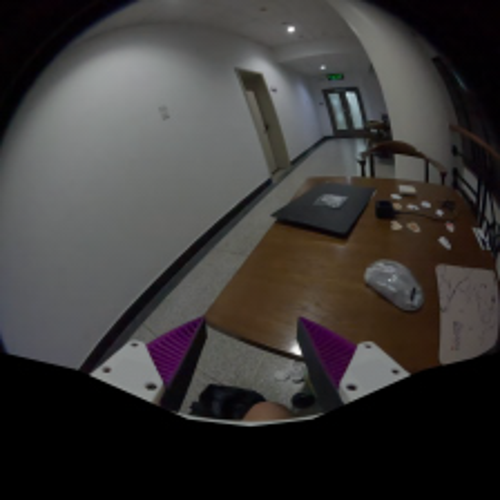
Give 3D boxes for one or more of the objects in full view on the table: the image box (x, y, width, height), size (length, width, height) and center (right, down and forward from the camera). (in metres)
clear plastic bag: [364, 261, 60, 49]; [0.120, 0.065, 0.032]; [0.241, 0.059, 0.249] m

